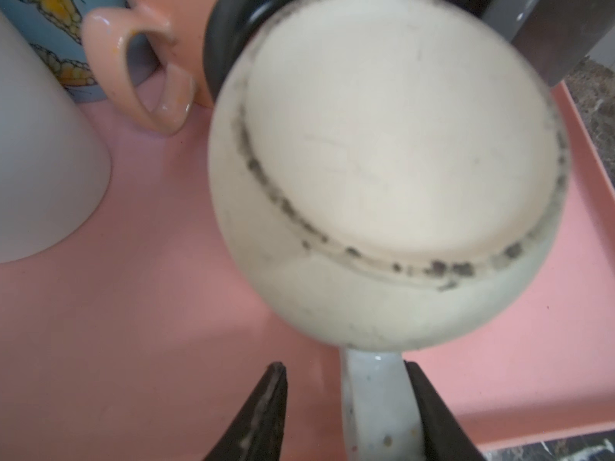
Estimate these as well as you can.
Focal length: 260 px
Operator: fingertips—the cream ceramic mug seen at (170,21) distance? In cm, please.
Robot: 15.5 centimeters
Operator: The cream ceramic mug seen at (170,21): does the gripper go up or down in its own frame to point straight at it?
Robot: up
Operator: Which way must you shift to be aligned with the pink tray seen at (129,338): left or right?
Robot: left
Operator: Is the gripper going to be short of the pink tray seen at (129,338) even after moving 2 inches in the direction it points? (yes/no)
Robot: no
